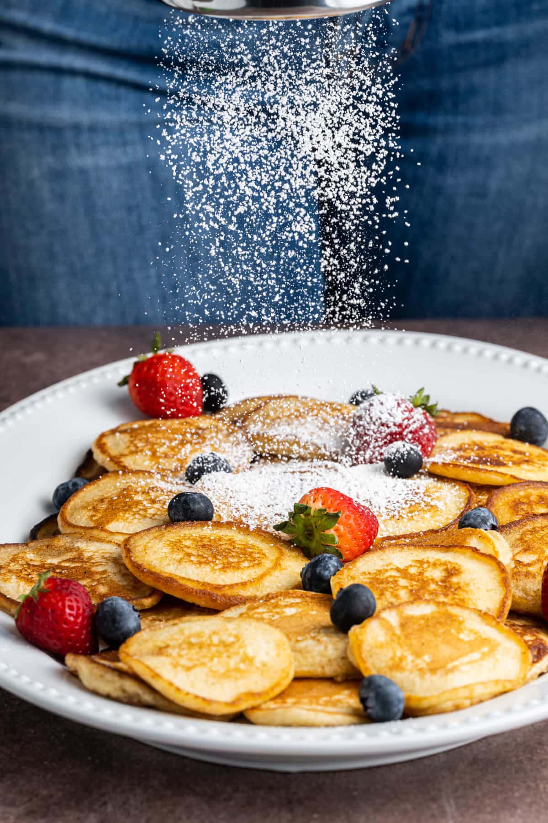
> Please tell me how long the golden brown pancake at (212, 563) is. I need it in mm.
Approx. 65 millimetres.
> Check the length of the strawberry at (330, 525). I need it in mm.
Approx. 38 millimetres.
> How far away does the strawberry at (330, 525) sit from the point where this was shot? I need it in mm.
Approx. 517 millimetres.
